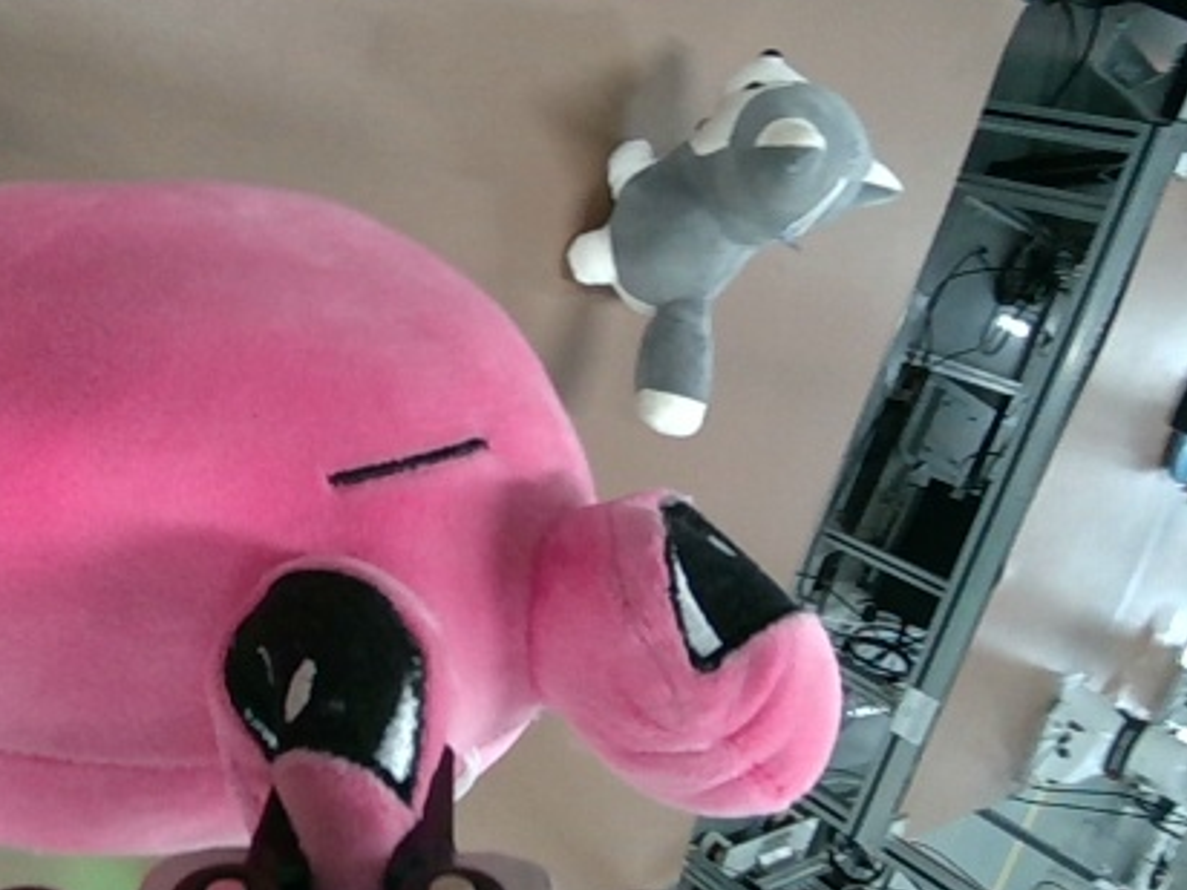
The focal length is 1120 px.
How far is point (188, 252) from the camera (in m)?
0.19
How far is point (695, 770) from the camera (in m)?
0.17
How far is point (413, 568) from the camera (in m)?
0.18
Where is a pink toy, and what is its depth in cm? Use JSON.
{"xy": [90, 517], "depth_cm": 16.8}
